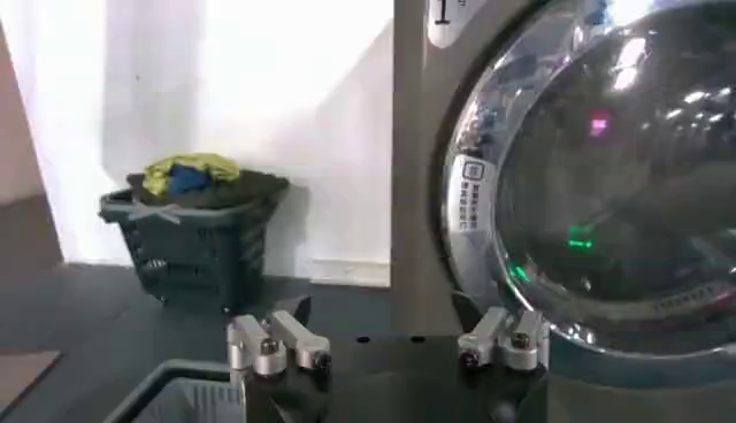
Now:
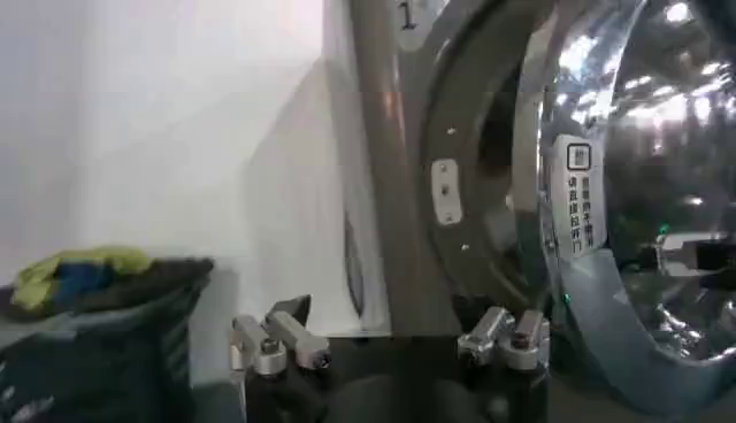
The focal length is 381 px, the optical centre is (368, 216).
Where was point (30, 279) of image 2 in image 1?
[153, 174]
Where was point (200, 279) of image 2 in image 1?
[277, 194]
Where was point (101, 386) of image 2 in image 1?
[196, 262]
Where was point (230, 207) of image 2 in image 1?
[311, 133]
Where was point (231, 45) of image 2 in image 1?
out of view
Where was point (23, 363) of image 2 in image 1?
[149, 233]
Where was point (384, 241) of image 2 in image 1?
[392, 214]
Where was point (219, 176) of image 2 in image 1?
[304, 103]
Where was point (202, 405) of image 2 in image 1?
[269, 291]
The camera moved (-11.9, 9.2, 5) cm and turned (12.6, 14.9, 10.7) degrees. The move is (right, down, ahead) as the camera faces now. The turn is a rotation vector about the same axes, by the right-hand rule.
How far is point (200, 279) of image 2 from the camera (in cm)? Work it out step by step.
Same point in image 1: (277, 194)
Lens distortion: small
Without the rotation = (277, 194) rotated by (-12.6, -14.9, -10.7) degrees = (165, 310)
Disparity in x = 165 - 200 = -35 px
Pixels from centre = 165 - 368 = -203 px
Depth = (focal length × move right - pixels from centre × move ahead) / disparity = (381 × (-11.9) - (-203) × 5) / (-35) = (-4533.9 - (-1015)) / (-35) = -3518.9 / (-35) = 100.5 cm
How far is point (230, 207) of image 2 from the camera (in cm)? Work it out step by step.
Same point in image 1: (311, 133)
Lens distortion: small
Without the rotation = (311, 133) rotated by (-12.6, -14.9, -10.7) degrees = (198, 237)
Disparity in x = 198 - 230 = -32 px
Pixels from centre = 198 - 368 = -170 px
Depth = (focal length × move right - pixels from centre × move ahead) / disparity = (381 × (-11.9) - (-170) × 5) / (-32) = (-4533.9 - (-850)) / (-32) = -3683.9 / (-32) = 115.1 cm
